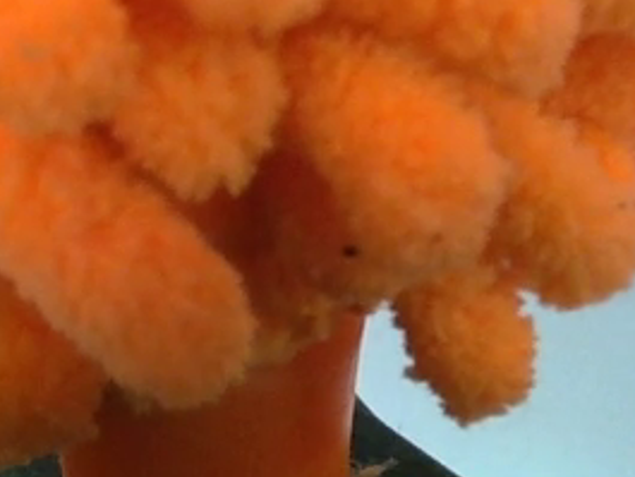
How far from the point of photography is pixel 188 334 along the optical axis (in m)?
0.055

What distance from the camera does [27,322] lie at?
61mm

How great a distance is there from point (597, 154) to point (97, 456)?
4.5 centimetres

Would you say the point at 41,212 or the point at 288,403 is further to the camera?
the point at 288,403

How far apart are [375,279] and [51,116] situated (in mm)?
23

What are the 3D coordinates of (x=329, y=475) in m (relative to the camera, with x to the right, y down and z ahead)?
(0.001, 0.020, 0.081)

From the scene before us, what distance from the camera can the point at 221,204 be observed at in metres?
0.061

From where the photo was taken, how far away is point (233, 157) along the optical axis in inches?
2.20

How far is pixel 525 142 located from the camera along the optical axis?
64mm

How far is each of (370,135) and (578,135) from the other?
0.018 meters

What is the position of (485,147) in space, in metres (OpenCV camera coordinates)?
(0.010, -0.005, 0.059)

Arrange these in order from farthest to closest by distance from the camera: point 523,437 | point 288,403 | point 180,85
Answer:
point 523,437 → point 288,403 → point 180,85

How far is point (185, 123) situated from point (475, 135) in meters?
0.017

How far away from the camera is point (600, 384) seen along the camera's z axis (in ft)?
1.611

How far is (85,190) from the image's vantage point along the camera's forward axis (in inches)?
2.16

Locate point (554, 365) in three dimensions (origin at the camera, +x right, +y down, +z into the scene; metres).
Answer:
(0.115, 0.062, 0.476)

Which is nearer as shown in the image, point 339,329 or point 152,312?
point 152,312

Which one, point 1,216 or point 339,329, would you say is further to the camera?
point 339,329

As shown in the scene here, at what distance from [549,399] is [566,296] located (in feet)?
1.401

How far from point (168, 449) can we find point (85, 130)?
0.096 feet

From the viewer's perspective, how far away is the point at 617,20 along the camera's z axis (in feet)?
0.206

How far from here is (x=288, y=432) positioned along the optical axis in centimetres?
7.6

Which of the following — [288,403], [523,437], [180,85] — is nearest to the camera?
[180,85]
